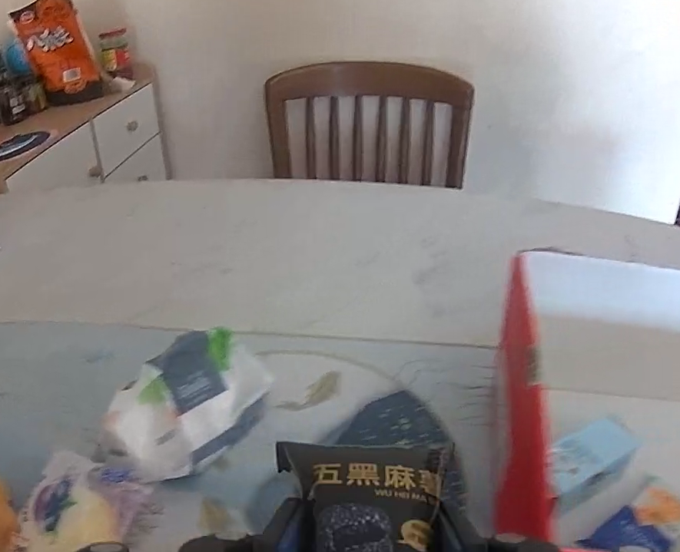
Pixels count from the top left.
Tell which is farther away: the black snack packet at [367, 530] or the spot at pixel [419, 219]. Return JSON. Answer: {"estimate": "spot at pixel [419, 219]"}
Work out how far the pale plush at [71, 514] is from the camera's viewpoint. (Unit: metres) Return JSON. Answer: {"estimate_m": 0.263}
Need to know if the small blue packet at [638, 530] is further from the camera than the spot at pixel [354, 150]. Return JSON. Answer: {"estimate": false}
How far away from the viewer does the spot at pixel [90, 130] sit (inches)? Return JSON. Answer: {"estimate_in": 40.9}
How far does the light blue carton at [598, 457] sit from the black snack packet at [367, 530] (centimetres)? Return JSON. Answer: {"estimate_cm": 23.5}
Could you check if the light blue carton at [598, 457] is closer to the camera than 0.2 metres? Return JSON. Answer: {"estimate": false}
